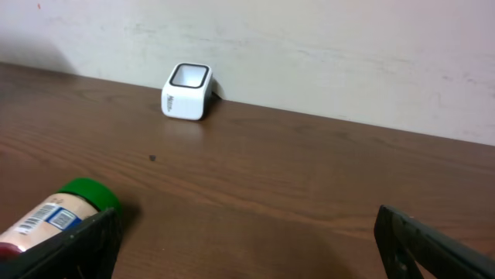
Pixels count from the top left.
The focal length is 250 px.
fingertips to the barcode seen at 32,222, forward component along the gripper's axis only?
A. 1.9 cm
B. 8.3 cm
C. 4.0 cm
B

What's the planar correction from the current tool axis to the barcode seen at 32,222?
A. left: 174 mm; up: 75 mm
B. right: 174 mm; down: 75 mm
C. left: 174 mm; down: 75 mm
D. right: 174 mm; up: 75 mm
C

